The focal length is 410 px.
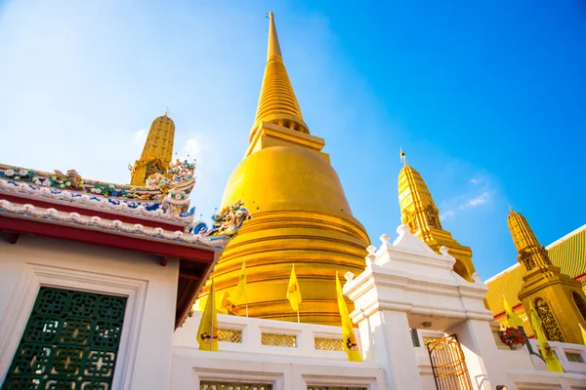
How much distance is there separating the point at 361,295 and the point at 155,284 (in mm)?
2667

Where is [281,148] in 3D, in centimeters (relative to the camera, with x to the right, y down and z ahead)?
(-41, -168, 1495)

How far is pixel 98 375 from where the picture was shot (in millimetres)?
3715

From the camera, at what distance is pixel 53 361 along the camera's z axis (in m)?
3.65

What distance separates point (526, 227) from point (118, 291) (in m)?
19.0

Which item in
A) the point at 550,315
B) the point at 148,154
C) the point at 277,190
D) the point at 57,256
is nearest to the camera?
the point at 57,256

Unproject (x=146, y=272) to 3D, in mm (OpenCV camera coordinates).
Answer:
(-1605, 853, 4531)

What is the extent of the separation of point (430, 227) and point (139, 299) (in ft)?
54.1

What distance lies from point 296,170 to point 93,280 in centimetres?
999

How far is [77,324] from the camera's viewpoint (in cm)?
395

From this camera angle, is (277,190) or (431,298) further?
(277,190)

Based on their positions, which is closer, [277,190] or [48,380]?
[48,380]

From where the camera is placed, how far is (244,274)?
807 cm

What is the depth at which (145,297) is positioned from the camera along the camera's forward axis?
14.2ft

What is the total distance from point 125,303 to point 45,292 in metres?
0.75

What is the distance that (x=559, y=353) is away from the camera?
26.3 ft

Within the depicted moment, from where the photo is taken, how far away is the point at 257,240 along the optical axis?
11.2 m

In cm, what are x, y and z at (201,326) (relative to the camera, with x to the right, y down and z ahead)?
(-113, 162, 508)

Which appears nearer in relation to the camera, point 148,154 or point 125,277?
point 125,277

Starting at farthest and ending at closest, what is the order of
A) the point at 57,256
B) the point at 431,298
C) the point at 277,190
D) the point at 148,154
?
the point at 277,190
the point at 148,154
the point at 431,298
the point at 57,256

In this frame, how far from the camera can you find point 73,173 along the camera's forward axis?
17.0 feet

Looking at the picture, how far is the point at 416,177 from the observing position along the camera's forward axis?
21.8m

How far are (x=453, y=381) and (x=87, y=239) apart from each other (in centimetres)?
514
